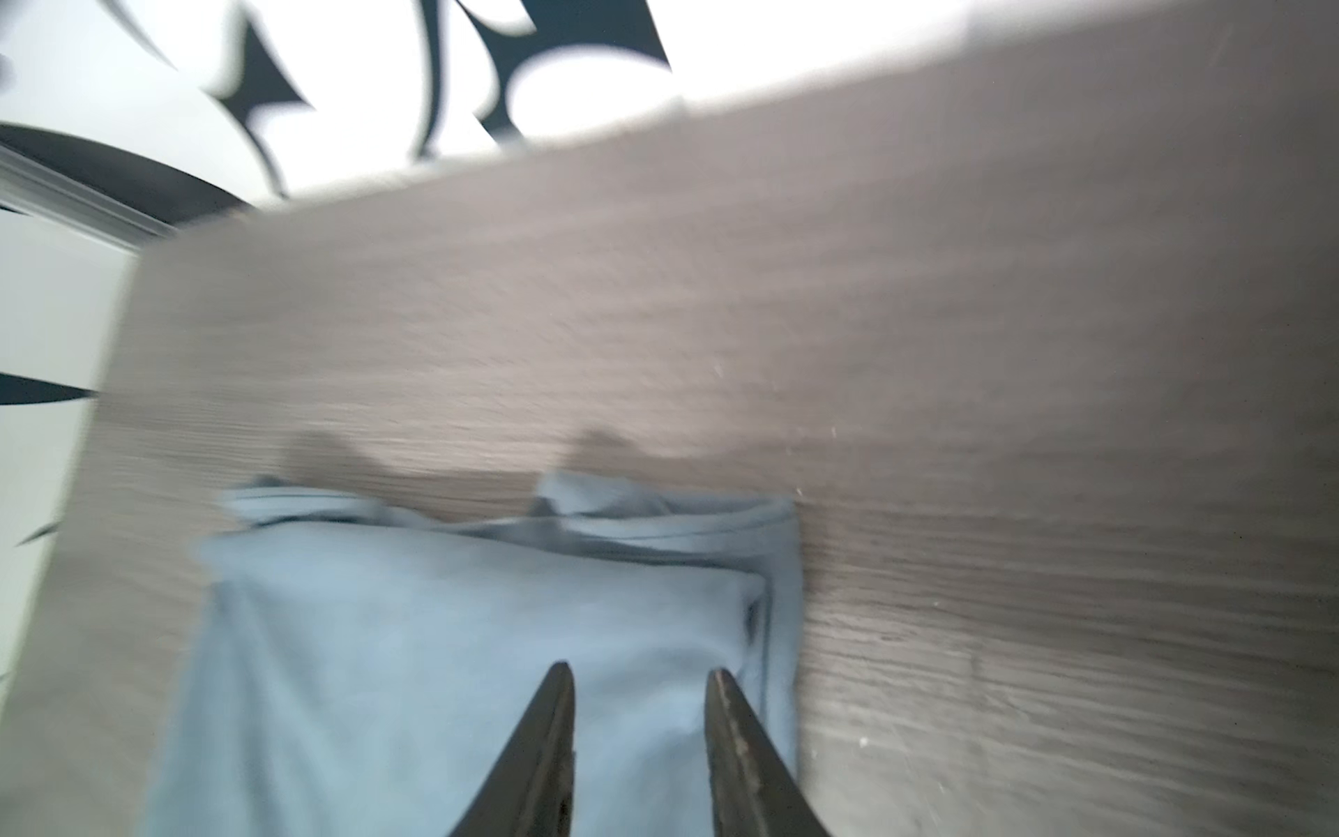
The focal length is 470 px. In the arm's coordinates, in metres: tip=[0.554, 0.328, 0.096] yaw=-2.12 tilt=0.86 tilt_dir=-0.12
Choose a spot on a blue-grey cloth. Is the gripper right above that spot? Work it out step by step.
Blue-grey cloth: pixel (388, 629)
Spot straight below the gripper: (715, 652)
Offset right in the picture ≈ -0.129 m
Offset up in the picture ≈ 0.002 m
Picture right, in the arm's axes = (cos(yaw), sin(yaw)) = (cos(-2.12), sin(-2.12)) = (-0.522, -0.853)
Picture up, in the arm's axes = (-sin(yaw), cos(yaw)) = (0.853, -0.522)
Move = offset right × picture right + offset up × picture up = -0.129 × (-0.522, -0.853) + 0.002 × (0.853, -0.522) = (0.069, 0.109) m
New position = tip + move = (0.554, 0.328) + (0.069, 0.109) = (0.623, 0.437) m
Distance to move = √(0.069² + 0.109²) = 0.129 m
Lined up (within 0.02 m)? 0.129 ≥ 0.02, so no
